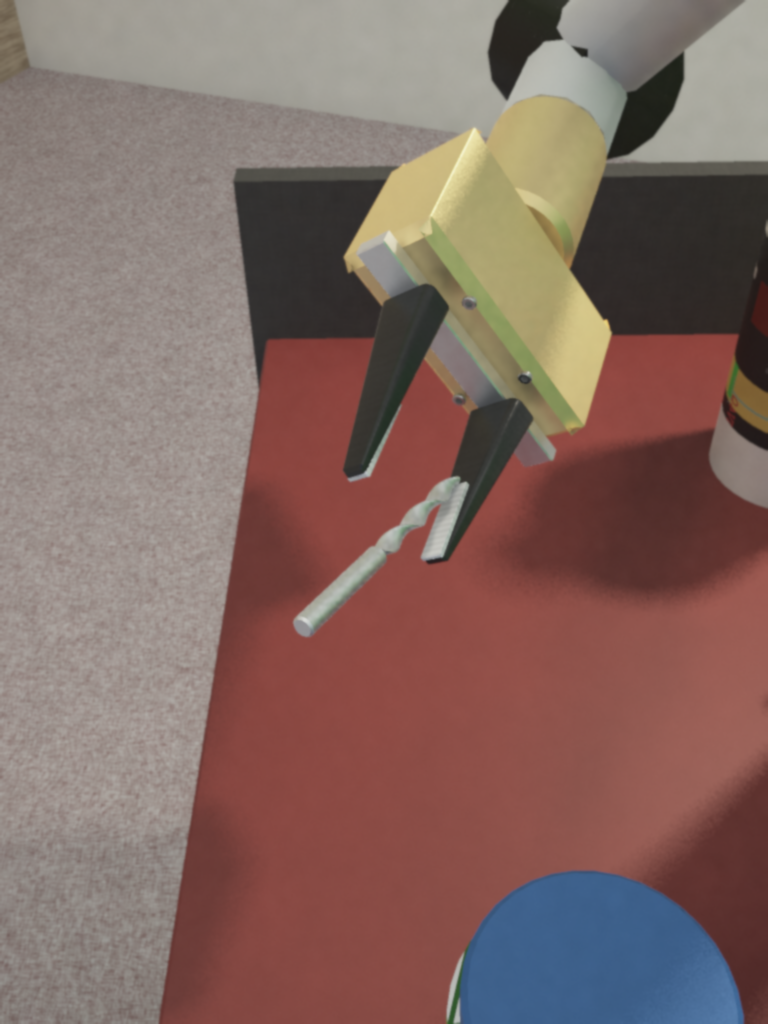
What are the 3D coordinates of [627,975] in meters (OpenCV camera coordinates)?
(0.071, 0.135, 0.306)

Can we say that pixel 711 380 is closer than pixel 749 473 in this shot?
No

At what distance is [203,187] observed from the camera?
3.020 meters

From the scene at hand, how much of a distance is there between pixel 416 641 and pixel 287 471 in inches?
6.26

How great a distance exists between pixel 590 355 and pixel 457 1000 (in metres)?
0.221

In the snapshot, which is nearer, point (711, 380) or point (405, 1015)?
point (405, 1015)

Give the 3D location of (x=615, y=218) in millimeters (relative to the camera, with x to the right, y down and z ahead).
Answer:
(154, -195, 697)

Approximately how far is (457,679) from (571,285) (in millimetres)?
229

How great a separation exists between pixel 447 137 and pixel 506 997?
126.63 inches

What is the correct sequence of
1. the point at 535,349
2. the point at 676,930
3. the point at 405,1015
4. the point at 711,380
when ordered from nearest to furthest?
the point at 676,930 < the point at 535,349 < the point at 405,1015 < the point at 711,380

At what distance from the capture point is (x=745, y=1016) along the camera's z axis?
0.411 meters

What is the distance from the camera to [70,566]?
191.0 centimetres

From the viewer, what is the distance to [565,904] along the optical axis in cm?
32.2

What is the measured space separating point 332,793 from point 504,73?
1.115 feet

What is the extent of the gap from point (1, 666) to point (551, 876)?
1.579 metres

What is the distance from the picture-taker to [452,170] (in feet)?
1.101

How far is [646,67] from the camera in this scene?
16.66 inches

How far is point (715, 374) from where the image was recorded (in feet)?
2.371

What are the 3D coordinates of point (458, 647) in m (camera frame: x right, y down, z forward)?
(0.039, 0.071, 0.550)

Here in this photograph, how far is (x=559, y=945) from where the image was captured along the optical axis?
0.313 meters

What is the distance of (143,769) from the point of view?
1.591 meters

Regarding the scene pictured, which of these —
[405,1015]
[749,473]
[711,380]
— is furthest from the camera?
[711,380]

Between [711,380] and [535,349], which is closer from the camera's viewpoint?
[535,349]
